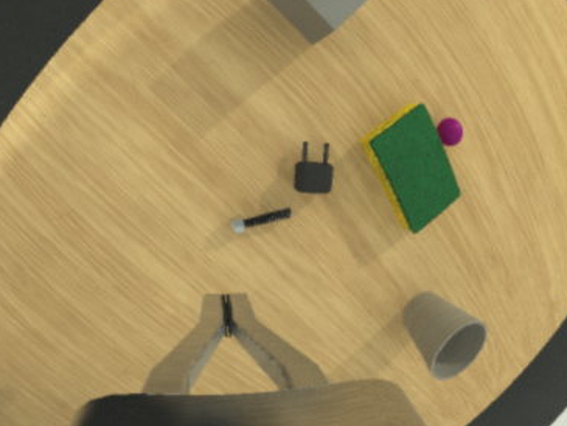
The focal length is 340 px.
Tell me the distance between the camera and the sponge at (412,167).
I'd say 0.290 m.

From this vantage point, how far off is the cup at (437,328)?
Roughly 0.303 m from the viewpoint.

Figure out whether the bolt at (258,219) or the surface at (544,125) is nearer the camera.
The bolt at (258,219), it seems.

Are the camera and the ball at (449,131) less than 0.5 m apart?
Yep

